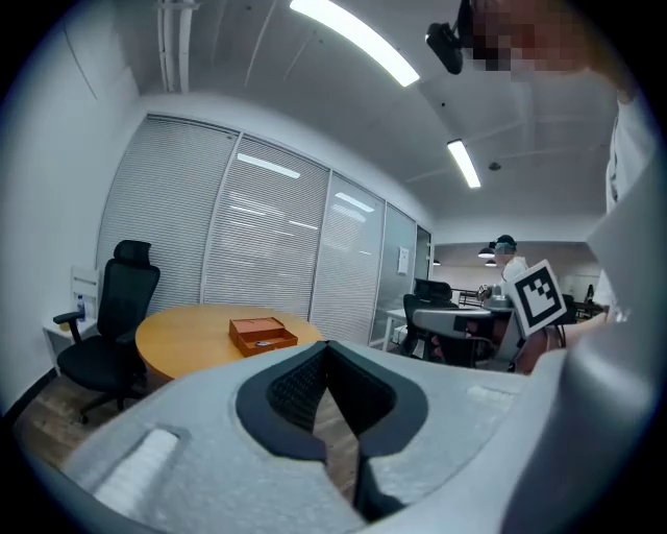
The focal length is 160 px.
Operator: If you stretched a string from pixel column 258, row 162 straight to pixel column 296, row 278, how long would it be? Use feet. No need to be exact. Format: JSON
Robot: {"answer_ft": 4}
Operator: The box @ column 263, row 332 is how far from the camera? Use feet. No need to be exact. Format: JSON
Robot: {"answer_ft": 2}
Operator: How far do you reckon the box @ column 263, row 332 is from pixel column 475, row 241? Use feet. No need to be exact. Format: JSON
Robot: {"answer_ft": 14}
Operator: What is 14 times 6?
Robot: 14 times 6 is 84.
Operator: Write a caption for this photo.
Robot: A gripper's view of an office with a round wooden table, black chairs and blinds along a glass wall.
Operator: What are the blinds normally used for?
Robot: Blocking light and giving privacy
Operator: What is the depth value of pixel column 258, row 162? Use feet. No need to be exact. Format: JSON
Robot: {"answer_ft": 4}
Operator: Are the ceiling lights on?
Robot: Yes, they're lit.
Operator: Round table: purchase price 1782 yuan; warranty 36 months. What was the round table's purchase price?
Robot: The round table's purchase price was 1782 yuan.
